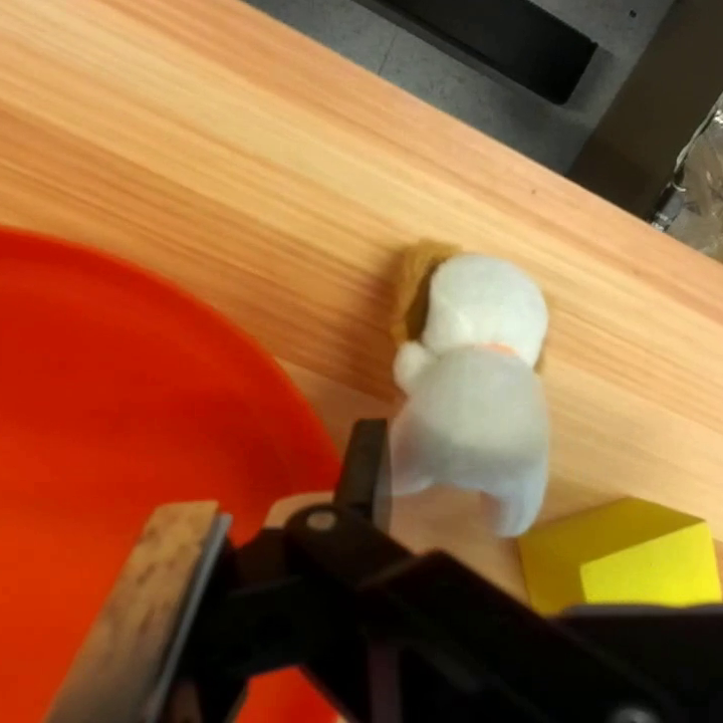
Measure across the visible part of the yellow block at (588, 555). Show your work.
Real span: about 5.6 cm
Endpoints: (519, 561), (714, 547)
Apparent span = sqrt((714 - 519)^2 + (561 - 547)^2) = 196 px
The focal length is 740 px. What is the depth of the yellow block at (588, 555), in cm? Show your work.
Depth = focal length * real span / apparent span = 740 * 5.6 / 196 = 21.1 cm
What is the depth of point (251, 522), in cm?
19.9
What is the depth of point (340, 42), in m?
0.737
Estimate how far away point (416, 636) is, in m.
0.086
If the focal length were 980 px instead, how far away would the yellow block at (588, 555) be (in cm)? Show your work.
Depth = focal length * real span / apparent span = 980 * 5.6 / 196 = 28.0 cm
